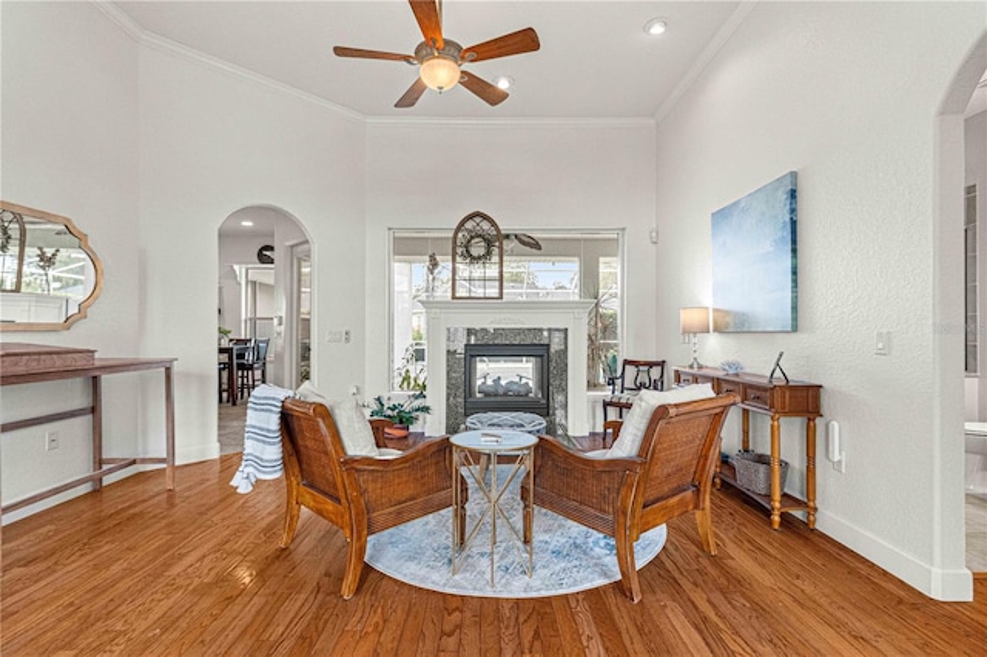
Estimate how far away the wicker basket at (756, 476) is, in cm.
297.9
